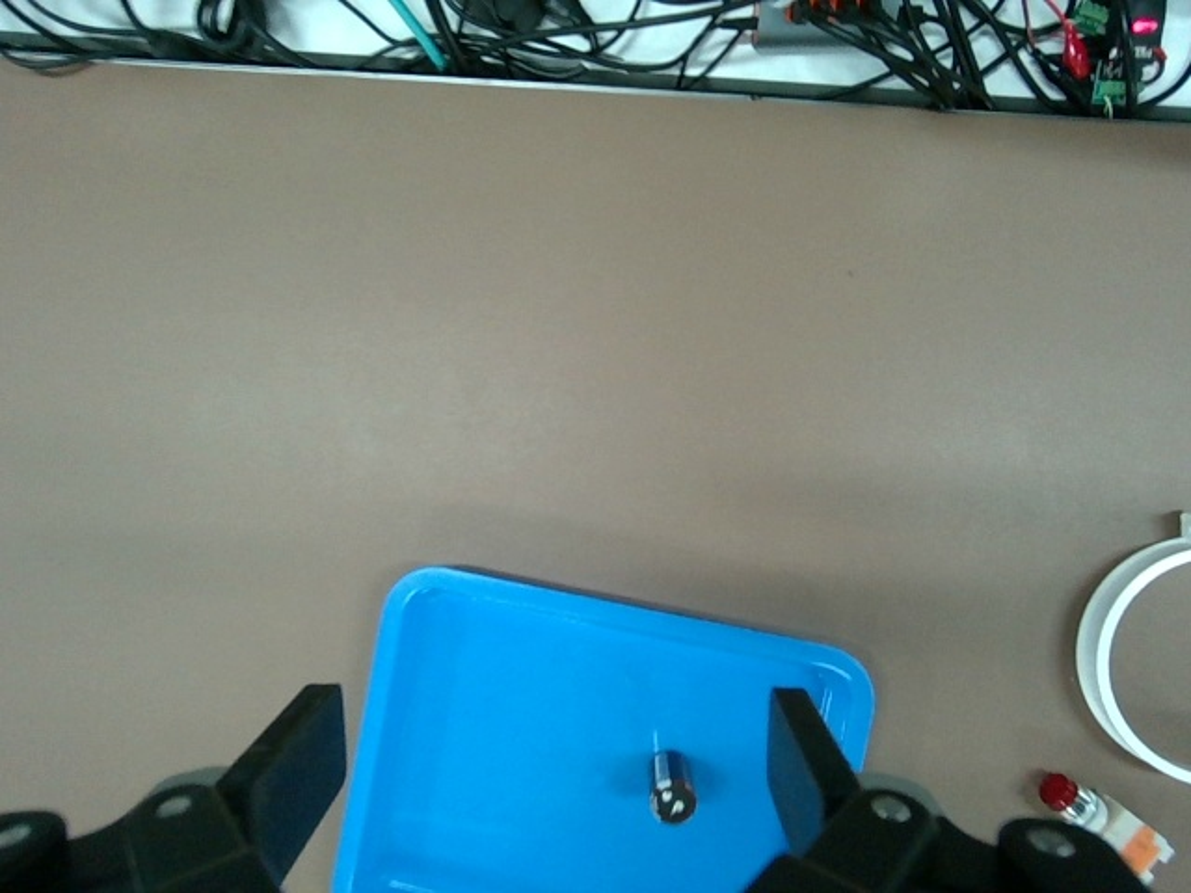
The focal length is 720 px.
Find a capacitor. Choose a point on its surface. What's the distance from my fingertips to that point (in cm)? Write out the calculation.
Where the fingertips would meet: at (556, 727), depth ≈ 16.4 cm
Capacitor: at (672, 795), depth ≈ 45.8 cm
Ahead = object depth - fingertip depth = 45.8 - 16.4 = 29.4 cm
Right of the fingertips ≈ 5.6 cm
Down from the fingertips ≈ 15.5 cm
Total distance = sqrt(ahead^2 + right^2 + down^2) = sqrt(29.4^2 + 5.6^2 + 15.5^2) = 33.7 cm
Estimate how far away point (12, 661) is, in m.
0.532
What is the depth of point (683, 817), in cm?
45.7
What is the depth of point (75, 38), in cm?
52.5
